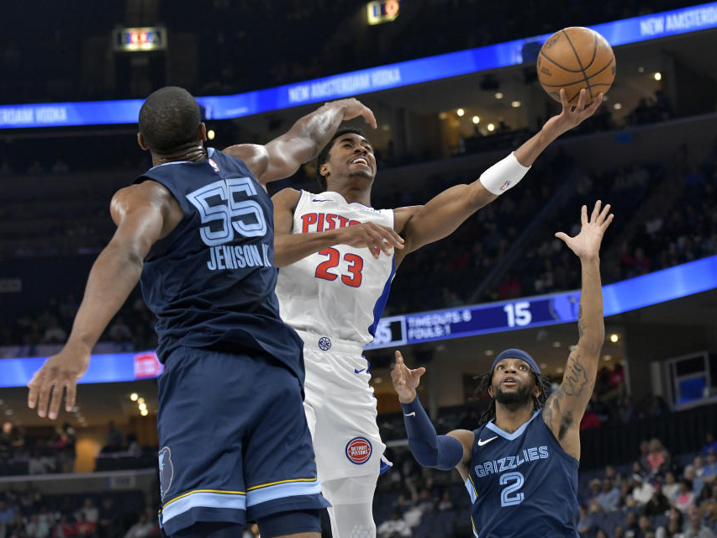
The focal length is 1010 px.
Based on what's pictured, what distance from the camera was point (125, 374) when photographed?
26518mm

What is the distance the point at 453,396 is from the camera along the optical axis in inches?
1149

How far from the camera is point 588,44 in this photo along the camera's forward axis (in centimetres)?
586

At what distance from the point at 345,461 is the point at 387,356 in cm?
2249

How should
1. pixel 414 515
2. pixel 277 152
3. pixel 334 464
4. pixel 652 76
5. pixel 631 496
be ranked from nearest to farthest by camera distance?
pixel 277 152 < pixel 334 464 < pixel 631 496 < pixel 414 515 < pixel 652 76

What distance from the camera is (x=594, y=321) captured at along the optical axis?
5.45 metres

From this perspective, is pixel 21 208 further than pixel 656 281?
Yes

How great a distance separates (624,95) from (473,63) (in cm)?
535

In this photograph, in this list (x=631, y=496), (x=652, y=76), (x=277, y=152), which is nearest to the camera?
(x=277, y=152)

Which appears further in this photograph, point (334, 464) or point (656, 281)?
point (656, 281)

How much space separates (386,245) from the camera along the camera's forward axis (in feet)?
13.2

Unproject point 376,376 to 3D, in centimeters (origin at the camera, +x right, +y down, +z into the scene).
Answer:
(55, 317, 2990)

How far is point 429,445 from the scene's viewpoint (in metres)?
5.44

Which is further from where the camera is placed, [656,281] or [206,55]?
[206,55]

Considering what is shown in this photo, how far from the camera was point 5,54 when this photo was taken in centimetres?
3516

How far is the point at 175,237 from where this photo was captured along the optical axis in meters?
3.32

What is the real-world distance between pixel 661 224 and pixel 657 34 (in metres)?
5.24

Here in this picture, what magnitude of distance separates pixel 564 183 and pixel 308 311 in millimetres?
23724

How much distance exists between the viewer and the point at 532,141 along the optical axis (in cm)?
545

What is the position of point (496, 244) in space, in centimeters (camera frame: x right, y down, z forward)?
(368, -66, 2694)

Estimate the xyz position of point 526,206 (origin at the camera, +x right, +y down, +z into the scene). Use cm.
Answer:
(463, -172, 2782)

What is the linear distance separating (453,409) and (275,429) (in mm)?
21503

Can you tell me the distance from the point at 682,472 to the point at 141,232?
15.5m
